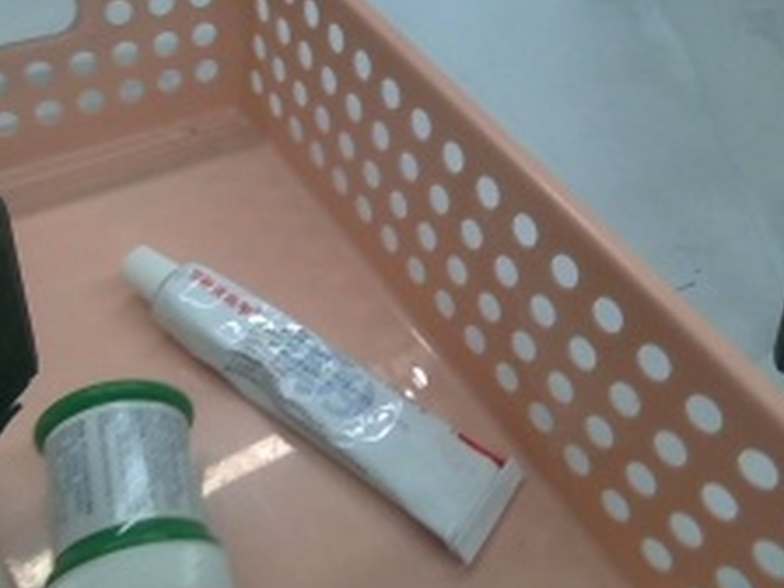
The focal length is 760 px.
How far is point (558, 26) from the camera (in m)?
0.383
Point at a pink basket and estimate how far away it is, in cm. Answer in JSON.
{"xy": [603, 320], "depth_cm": 17.9}
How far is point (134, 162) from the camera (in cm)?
28.0
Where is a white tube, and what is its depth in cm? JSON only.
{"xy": [327, 393], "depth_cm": 21.6}
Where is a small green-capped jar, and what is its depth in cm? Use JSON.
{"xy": [131, 523], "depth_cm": 16.0}
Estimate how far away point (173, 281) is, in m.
0.226
